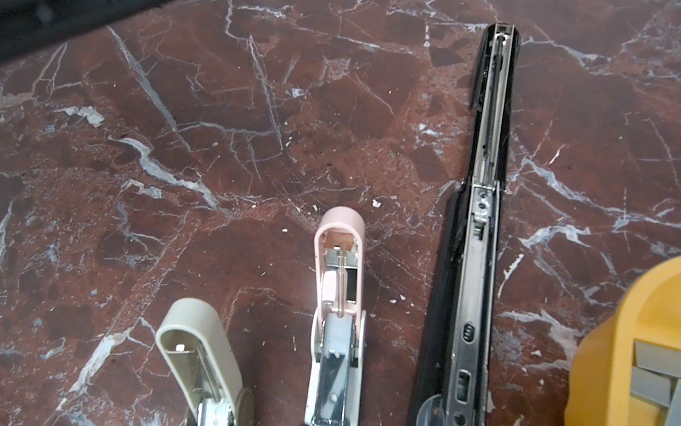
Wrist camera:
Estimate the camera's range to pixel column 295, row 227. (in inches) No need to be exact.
Around 9 inches
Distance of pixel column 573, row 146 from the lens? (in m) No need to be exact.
Around 0.25 meters
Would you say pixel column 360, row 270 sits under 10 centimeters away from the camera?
No
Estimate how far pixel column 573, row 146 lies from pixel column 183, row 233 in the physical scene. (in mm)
Around 279 millimeters
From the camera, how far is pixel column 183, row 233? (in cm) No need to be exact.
Around 24 centimeters
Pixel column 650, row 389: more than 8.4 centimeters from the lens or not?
Yes
